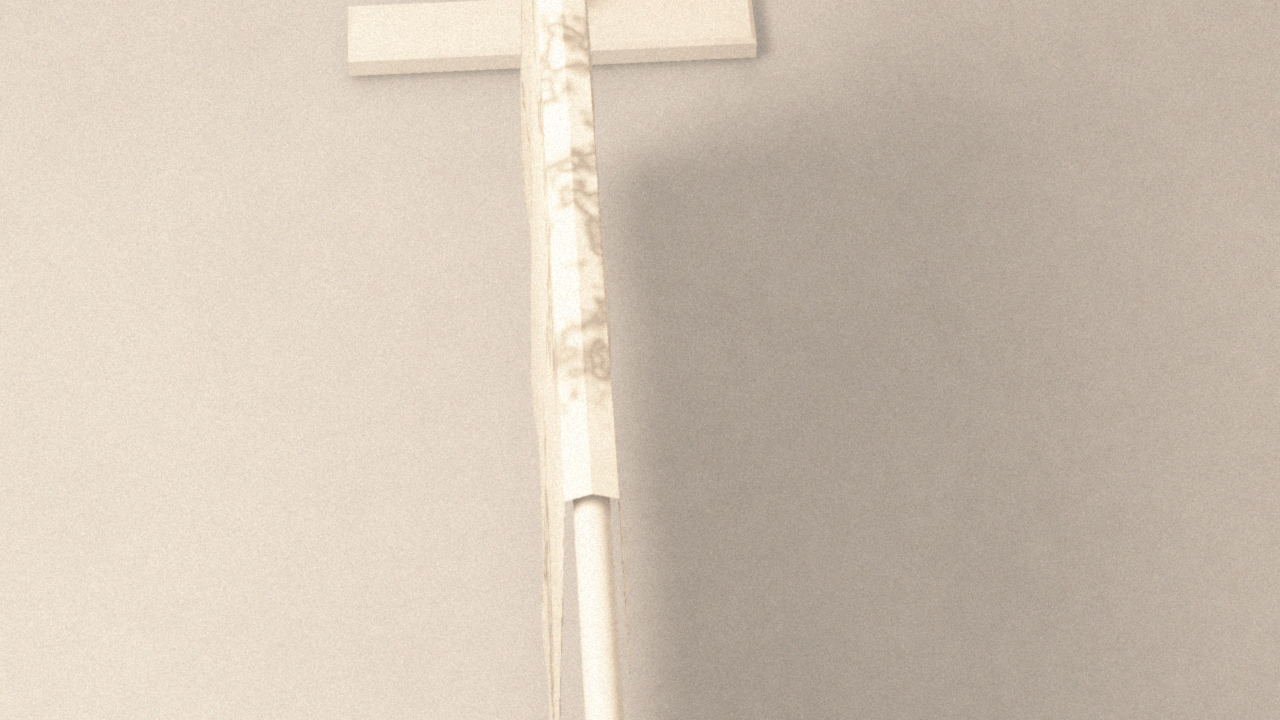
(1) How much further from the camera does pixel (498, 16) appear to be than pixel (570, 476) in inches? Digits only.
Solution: 16.5
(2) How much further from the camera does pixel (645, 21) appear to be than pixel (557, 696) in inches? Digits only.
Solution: 13.0
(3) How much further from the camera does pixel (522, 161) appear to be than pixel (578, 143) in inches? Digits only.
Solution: 9.3
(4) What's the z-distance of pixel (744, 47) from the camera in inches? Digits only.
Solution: 40.3
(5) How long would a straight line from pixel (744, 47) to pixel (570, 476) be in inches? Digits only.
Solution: 17.5
